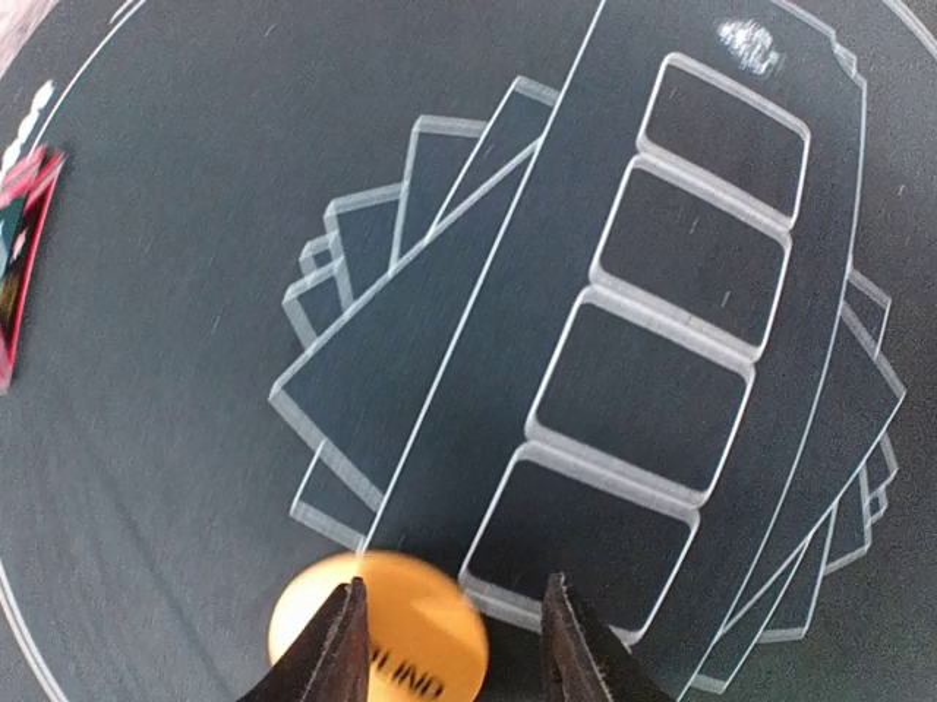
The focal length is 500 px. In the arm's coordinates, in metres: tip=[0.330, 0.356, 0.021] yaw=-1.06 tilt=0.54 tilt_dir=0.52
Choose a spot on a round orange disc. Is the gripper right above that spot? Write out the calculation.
Round orange disc: at (412, 641)
Going straight down, the gripper lands at: (457, 606)
Error right in the picture ≈ -0.009 m
Error up in the picture ≈ -0.009 m
Picture right, in the arm's axes = (cos(yaw), sin(yaw)) = (cos(-1.06), sin(-1.06)) = (0.489, -0.872)
Picture up, in the arm's axes = (-sin(yaw), cos(yaw)) = (0.872, 0.489)
Move = error right × picture right + error up × picture up = -0.009 × (0.489, -0.872) + (-0.009) × (0.872, 0.489) = (-0.012, 0.003) m
New position = tip + move = (0.330, 0.356) + (-0.012, 0.003) = (0.318, 0.359) m
Distance to move = √((-0.012)² + 0.003²) = 0.012 m
Lined up (within 0.02 m)? 0.012 < 0.02, so yes
